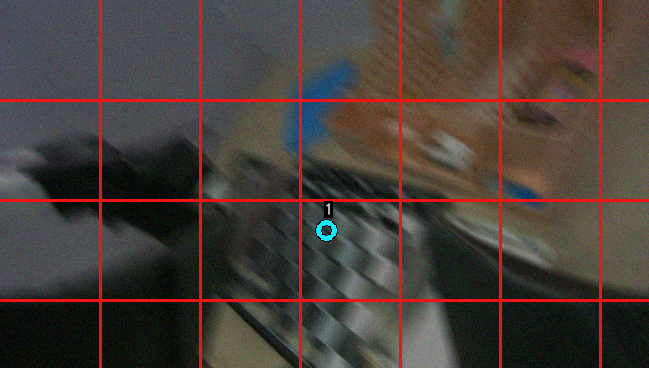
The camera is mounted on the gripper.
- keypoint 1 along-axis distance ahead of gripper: 18.4 centimeters
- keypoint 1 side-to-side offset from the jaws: 0.5 centimeters left
